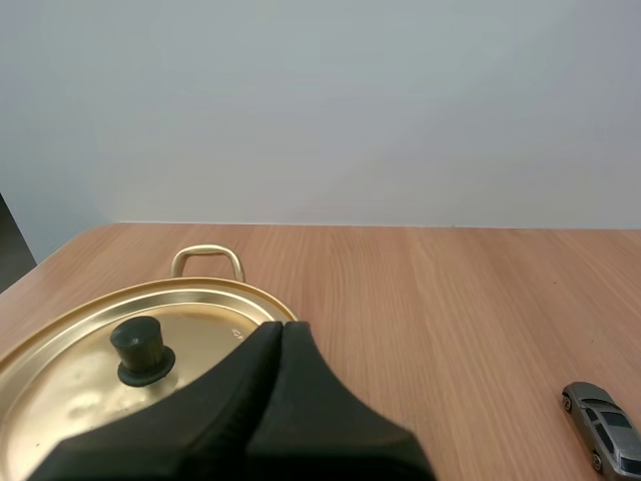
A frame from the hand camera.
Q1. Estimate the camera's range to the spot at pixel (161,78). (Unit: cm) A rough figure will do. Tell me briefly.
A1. About 43 cm.

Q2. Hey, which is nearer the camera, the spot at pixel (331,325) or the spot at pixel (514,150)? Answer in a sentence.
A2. That's the spot at pixel (331,325).

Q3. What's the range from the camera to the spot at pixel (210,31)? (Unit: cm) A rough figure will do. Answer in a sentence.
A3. It's about 40 cm away.

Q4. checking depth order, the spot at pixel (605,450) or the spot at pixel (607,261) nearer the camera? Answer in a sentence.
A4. That would be the spot at pixel (605,450).

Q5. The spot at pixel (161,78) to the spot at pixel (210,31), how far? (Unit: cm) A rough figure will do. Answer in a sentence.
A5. They're about 8 cm apart.

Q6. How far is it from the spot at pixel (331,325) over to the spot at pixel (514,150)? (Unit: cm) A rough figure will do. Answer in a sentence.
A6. It comes to 30 cm.

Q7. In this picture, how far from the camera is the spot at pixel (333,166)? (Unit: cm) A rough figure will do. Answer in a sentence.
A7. The spot at pixel (333,166) sits about 47 cm away.

